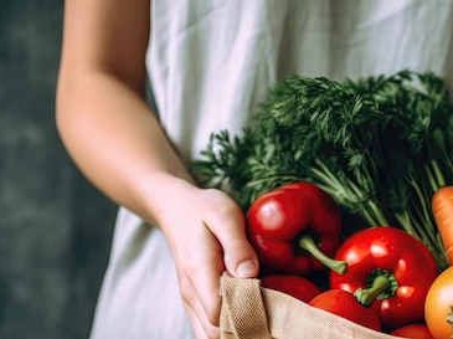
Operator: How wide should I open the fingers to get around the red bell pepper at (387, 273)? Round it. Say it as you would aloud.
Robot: three inches
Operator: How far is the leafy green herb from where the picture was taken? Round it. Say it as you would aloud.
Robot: thirty-six inches
